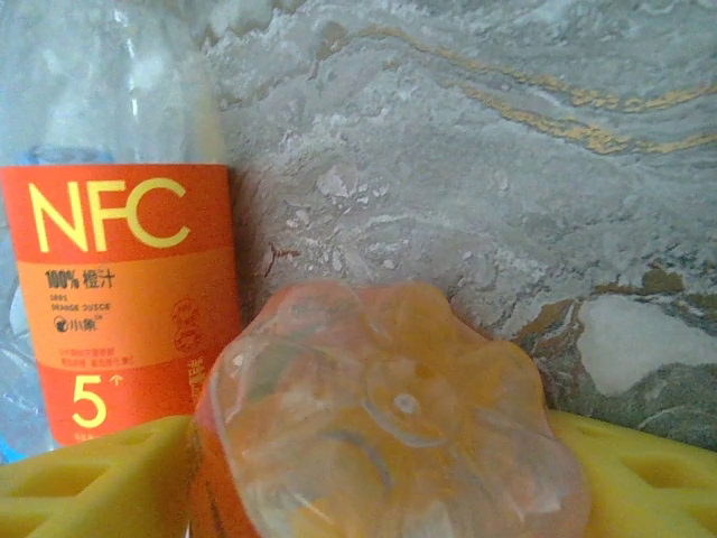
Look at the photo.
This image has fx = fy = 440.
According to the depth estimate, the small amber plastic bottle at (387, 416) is 6.9 centimetres from the camera.
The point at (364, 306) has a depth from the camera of 8.9 centimetres.
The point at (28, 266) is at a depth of 10.8 centimetres.
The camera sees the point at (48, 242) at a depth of 10.5 centimetres.
